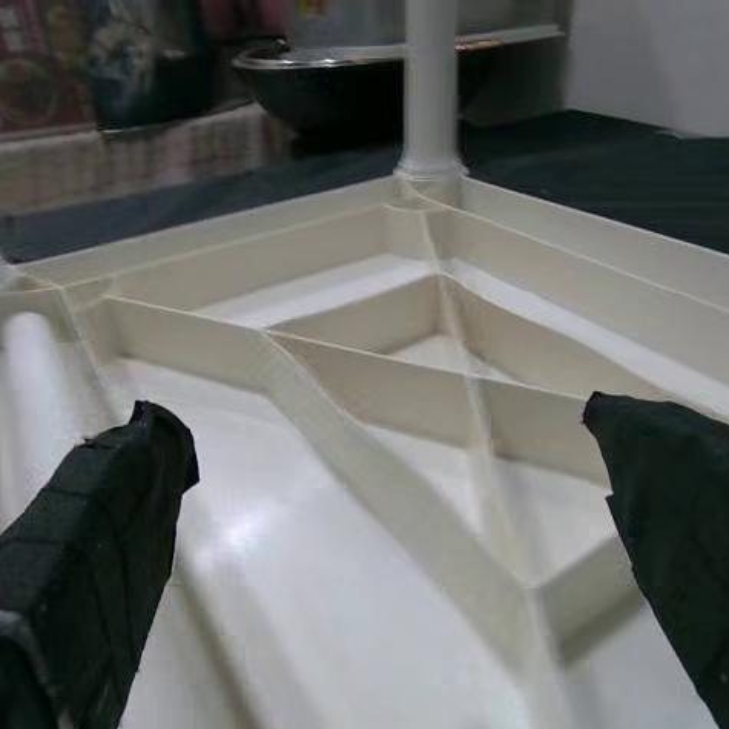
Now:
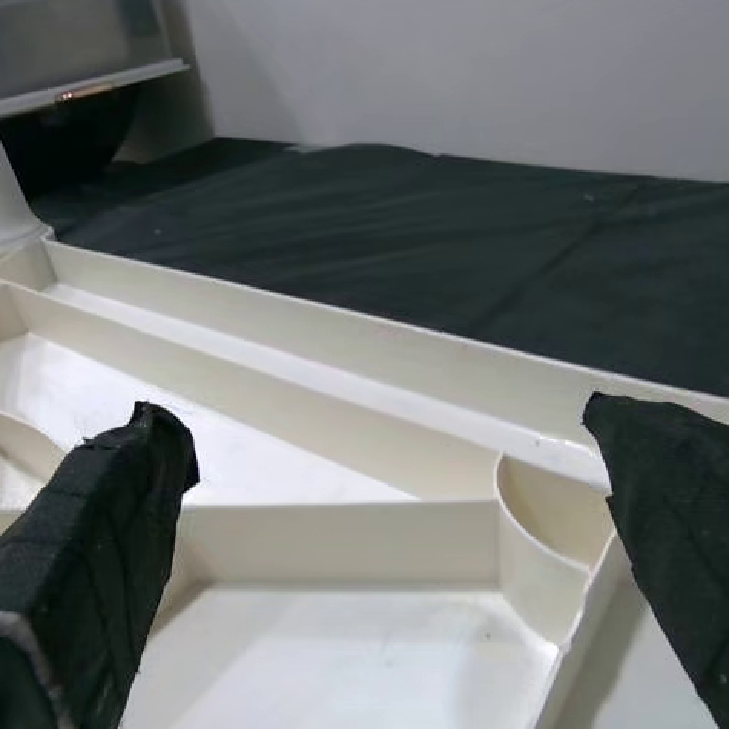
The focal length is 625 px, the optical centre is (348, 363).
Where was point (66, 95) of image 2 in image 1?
[459, 47]
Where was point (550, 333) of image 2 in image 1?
out of view
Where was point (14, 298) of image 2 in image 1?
[454, 222]
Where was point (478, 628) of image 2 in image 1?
out of view
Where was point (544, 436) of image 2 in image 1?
out of view
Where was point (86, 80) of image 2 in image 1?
[469, 35]
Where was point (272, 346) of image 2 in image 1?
out of view
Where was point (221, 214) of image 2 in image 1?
[614, 184]
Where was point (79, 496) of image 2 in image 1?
on the gripper
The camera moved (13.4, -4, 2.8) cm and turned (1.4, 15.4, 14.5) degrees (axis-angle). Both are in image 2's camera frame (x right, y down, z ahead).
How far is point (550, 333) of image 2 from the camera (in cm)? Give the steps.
Match in image 1: out of view, so can't triangulate
Estimated depth ~ 27.4 cm
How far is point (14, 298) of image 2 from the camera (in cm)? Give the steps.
Match in image 1: (454, 222)
Lens distortion: small
Corrected for the turn = (454, 222) rotated by (-1.4, -15.4, -14.5) degrees = (250, 237)
Parallax in x = 250 - 14 = 236 px
Pixels from centre = 250 - 348 = -98 px
Depth = (focal length * move right - pixels from centre * move ahead) / parallax = (625 * 13.4 - (-98) * 2.8) / 236 = (8375 - (-274.4)) / 236 = 8649.4 / 236 = 36.6 cm
